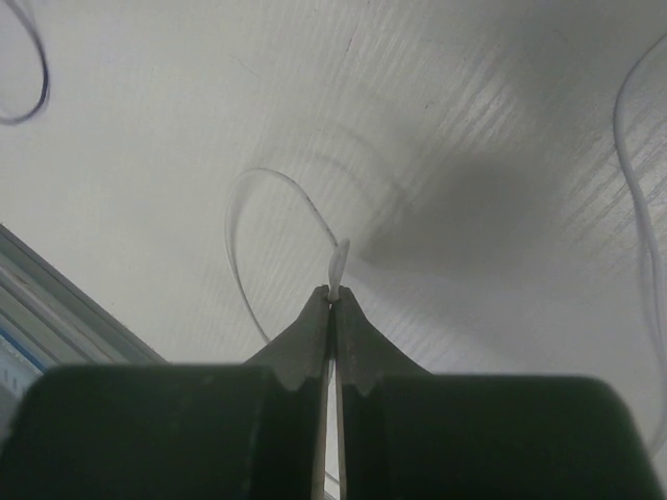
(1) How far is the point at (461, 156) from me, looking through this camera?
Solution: Estimated at 13.3 centimetres.
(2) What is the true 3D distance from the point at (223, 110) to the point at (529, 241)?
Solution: About 12.6 centimetres apart.
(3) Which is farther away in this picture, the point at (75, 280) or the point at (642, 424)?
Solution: The point at (75, 280) is the more distant one.
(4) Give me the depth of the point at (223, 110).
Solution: It's 16.5 centimetres away.
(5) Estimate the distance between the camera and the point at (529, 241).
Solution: Around 13.2 centimetres.
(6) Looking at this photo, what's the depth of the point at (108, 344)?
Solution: Close to 25.8 centimetres.
